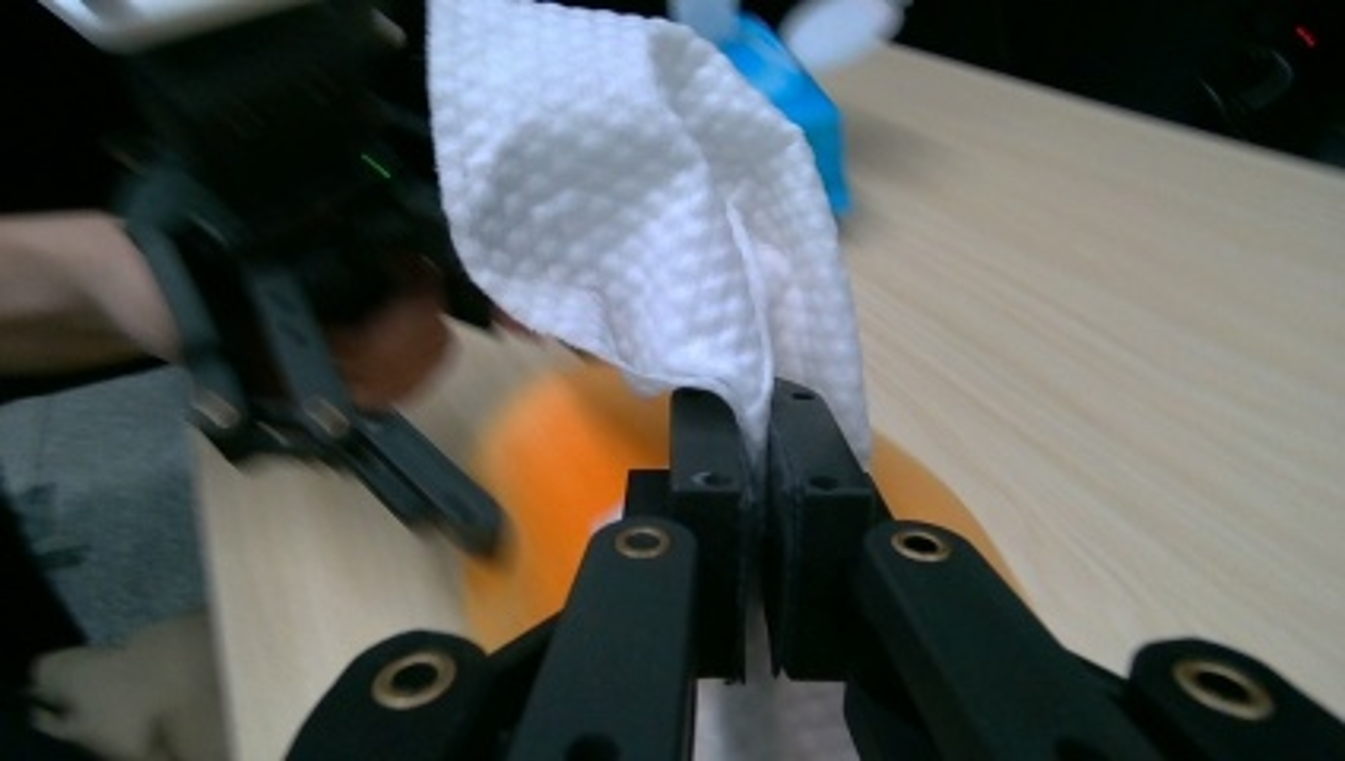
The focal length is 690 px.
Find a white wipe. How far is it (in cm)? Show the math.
Position in the image: (636, 223)
Edge pixels: (460, 257), (828, 212)
Apparent size = √((828 - 460)² + (257 - 212)²) = 371 px
Actual size ≈ 5.8 cm
Distance from the camera = focal length · actual size / apparent size = 690 · 5.8 / 371 = 10.8 cm
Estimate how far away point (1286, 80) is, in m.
1.399
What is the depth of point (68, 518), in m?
1.143
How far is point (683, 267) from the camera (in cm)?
9.6
